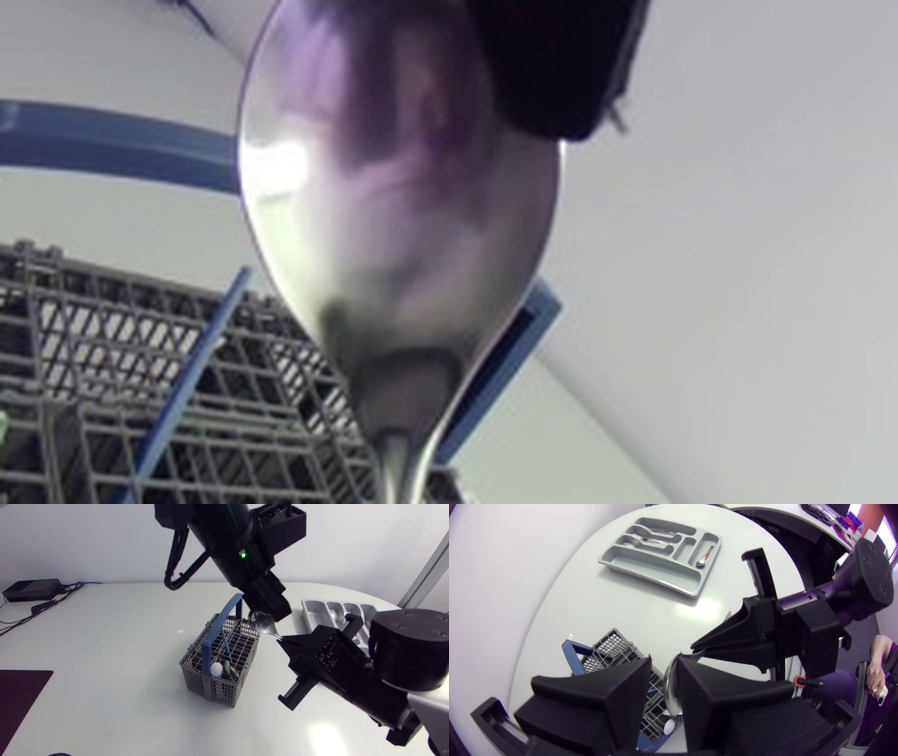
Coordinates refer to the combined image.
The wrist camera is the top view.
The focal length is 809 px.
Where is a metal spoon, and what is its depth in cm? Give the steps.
Location: (395, 154)
Edge pixels: (279, 294), (554, 191)
Apparent size = √((554 - 279)² + (294 - 191)²) = 294 px
Physical size ≈ 4.0 cm
Distance from the camera = focal length × physical size / apparent size = 809 × 4.0 / 294 = 11.0 cm
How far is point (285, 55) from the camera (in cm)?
10.8
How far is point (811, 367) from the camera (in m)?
0.669
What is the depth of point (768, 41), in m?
0.641
